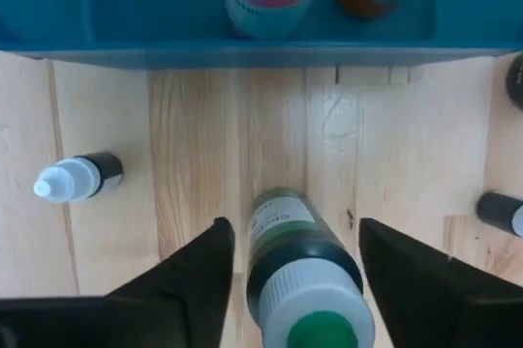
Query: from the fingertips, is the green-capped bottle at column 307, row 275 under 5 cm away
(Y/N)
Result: Y
